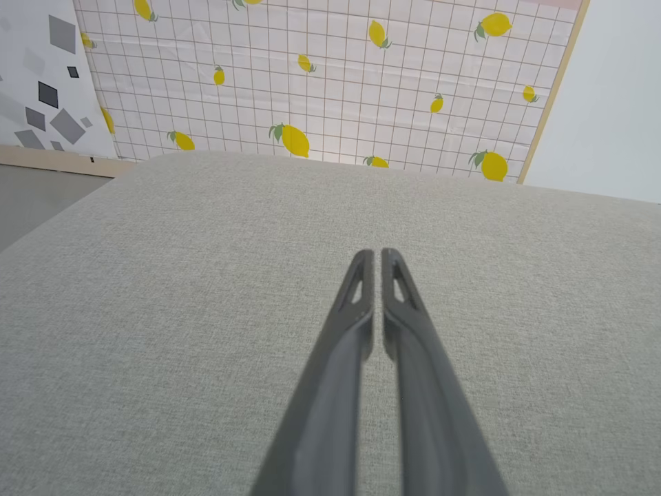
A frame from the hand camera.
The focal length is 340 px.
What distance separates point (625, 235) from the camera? 34.7 cm
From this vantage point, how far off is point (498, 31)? 74.5 cm
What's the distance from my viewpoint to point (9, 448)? 18.7 cm
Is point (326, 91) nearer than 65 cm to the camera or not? no
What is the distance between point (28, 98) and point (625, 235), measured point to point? 150.3 cm
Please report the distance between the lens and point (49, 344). 23.6 cm
